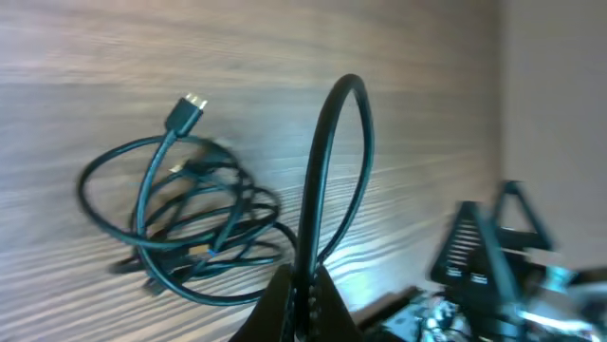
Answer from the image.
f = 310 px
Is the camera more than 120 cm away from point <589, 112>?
nope
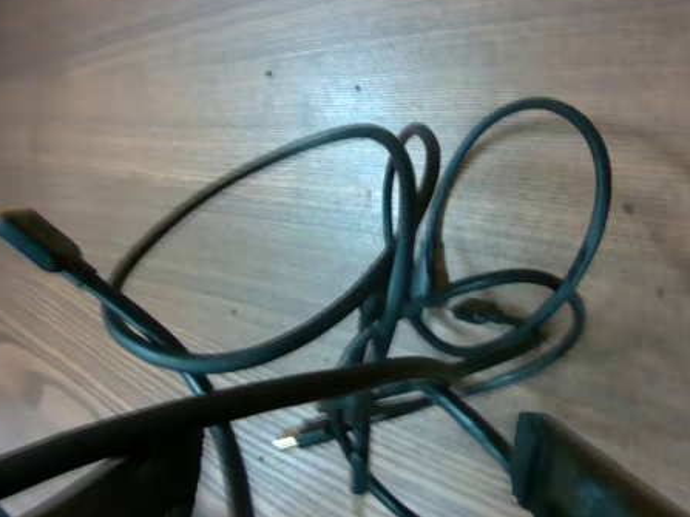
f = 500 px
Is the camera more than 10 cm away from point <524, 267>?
yep
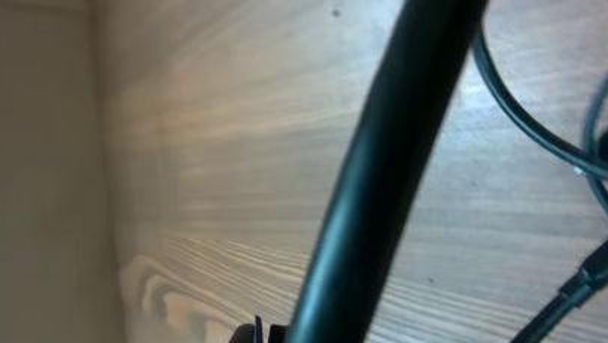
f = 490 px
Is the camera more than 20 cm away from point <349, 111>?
yep
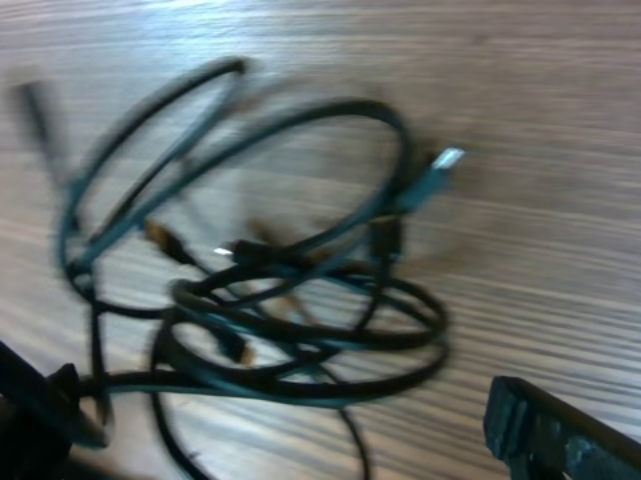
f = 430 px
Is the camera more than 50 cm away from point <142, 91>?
nope
